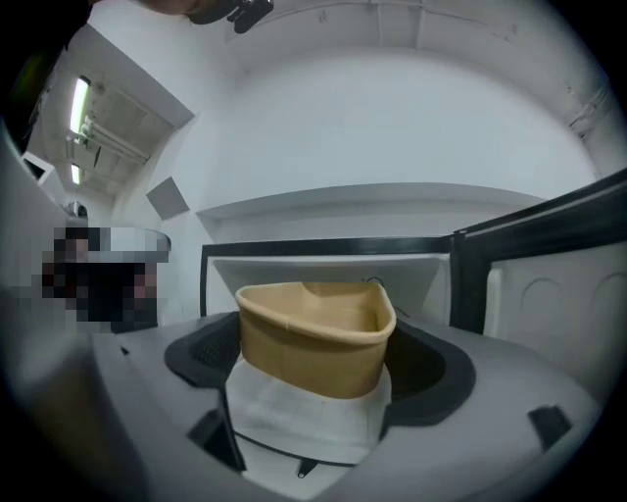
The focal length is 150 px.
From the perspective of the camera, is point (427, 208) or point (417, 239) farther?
point (427, 208)

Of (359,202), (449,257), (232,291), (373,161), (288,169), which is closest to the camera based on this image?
(449,257)

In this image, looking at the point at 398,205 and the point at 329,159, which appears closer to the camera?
the point at 329,159

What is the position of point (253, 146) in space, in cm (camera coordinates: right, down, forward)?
(-31.2, -52.0, 64.1)

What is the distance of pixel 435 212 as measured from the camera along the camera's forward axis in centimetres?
56.6

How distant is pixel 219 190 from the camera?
0.651 metres

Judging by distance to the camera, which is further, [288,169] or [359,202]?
[359,202]

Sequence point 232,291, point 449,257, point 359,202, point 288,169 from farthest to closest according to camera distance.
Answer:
1. point 359,202
2. point 288,169
3. point 232,291
4. point 449,257

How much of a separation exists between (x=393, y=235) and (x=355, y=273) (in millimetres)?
363

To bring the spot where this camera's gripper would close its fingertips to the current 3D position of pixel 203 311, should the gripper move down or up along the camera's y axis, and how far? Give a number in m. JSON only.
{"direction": "down", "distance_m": 0.066}

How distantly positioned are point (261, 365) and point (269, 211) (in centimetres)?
74.8

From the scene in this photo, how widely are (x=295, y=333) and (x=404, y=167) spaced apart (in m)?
0.621

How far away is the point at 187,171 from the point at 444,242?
1049 millimetres

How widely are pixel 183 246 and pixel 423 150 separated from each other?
1.175m

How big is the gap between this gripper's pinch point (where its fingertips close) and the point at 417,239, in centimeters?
17.6

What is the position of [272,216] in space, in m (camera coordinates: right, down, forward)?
(-0.215, -0.166, 0.747)

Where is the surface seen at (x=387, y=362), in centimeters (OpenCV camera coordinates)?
(4.1, 6.4, 6.6)

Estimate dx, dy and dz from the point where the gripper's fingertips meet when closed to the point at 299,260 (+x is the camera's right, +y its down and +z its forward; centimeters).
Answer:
(-1.5, -3.5, 10.7)

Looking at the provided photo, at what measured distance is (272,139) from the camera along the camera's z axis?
61.6 centimetres

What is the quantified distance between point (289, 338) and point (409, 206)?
2.426 feet

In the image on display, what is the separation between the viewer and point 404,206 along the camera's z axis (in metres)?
0.605

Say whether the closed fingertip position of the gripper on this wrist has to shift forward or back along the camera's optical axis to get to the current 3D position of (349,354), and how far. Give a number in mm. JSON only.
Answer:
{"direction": "back", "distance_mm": 52}

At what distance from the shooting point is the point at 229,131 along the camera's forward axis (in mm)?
725

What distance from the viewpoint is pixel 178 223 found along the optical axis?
65.3 cm

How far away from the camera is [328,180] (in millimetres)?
518

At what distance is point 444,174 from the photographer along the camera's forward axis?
1.362ft

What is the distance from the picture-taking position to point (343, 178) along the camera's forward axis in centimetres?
50.6
